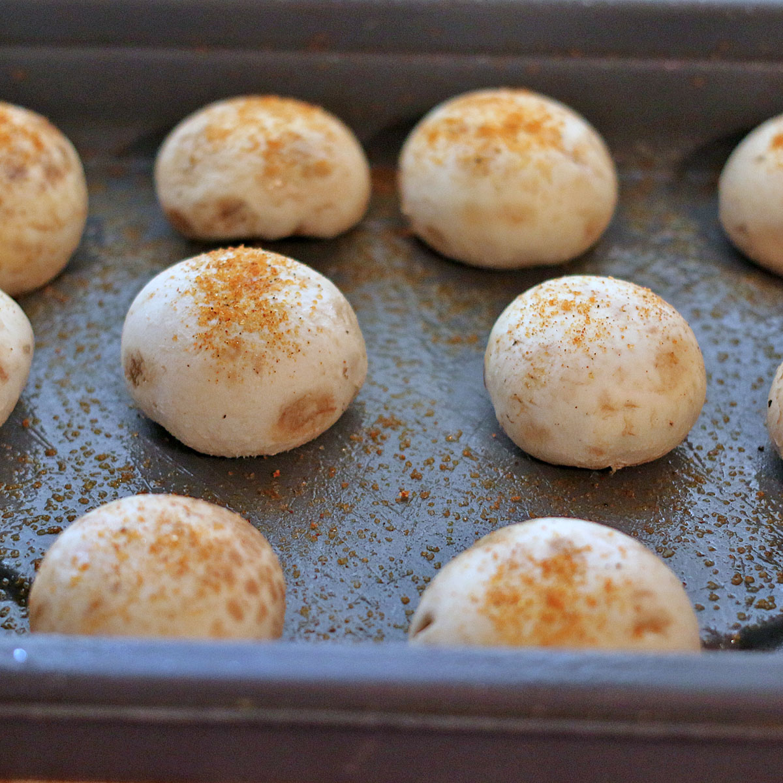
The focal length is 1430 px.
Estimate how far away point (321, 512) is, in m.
0.27
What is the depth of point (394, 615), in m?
0.25
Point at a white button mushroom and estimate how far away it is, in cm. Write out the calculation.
Pixel: (556, 592)
Edges: (425, 590), (686, 595)
Apparent size = √((686 − 425)² + (595 − 590)²) = 261 px
True size ≈ 4.1 cm
Distance from the camera = focal length × true size / apparent size = 1430 × 4.1 / 261 = 22.5 cm
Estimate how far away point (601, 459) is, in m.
0.28
